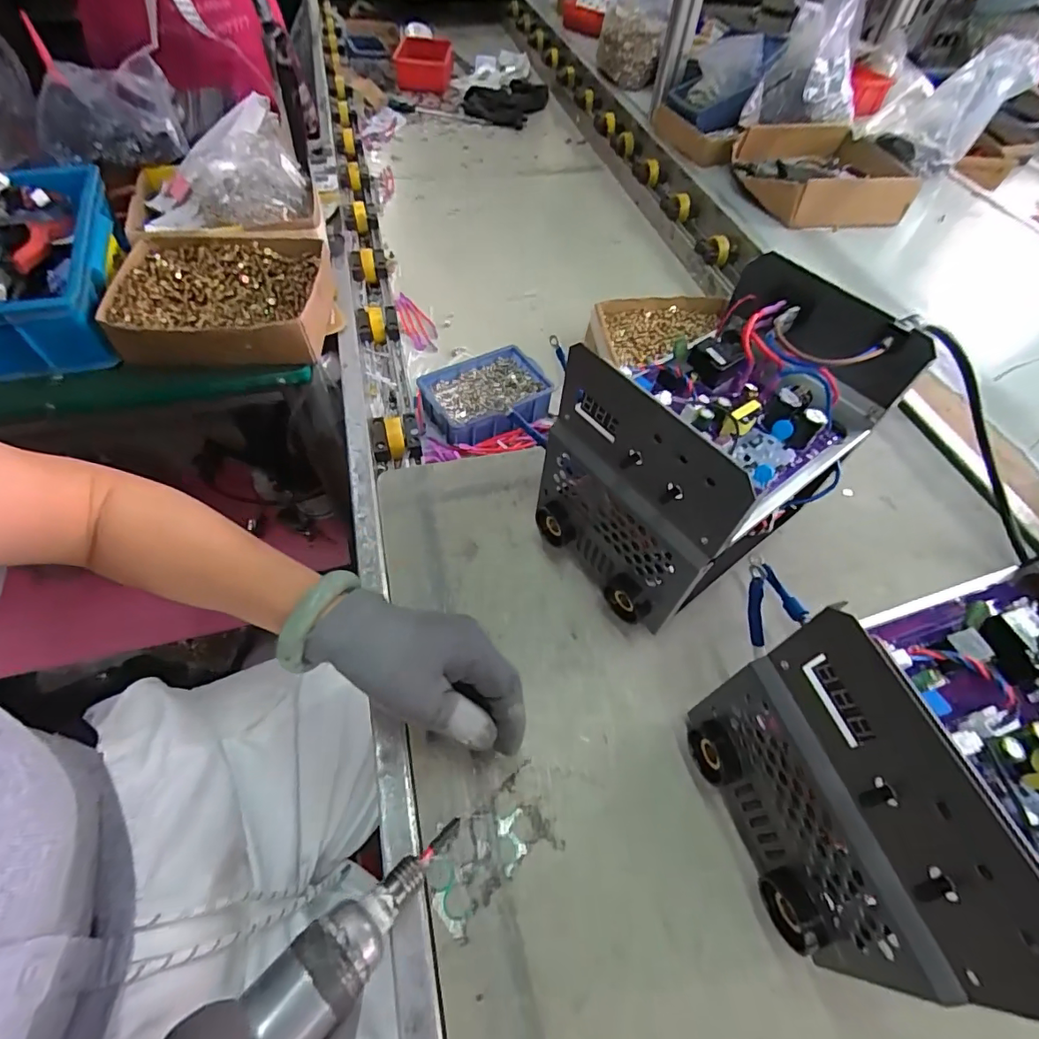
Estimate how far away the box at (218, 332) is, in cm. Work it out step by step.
Edges: (98, 307), (333, 307)
Physical size ≈ 27.0 cm
Size in the image = 333 - 98 = 235 px
Focal length ≈ 510 px
Depth = focal length × physical size / size in the image = 510 × 27.0 / 235 = 58.6 cm
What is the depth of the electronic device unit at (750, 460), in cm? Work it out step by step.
Edges: (548, 542), (850, 293)
Physical size ≈ 30.9 cm
Size in the image = √((850 - 548)² + (542 - 293)²) = 391 px
Depth = focal length × physical size / size in the image = 510 × 30.9 / 391 = 40.3 cm
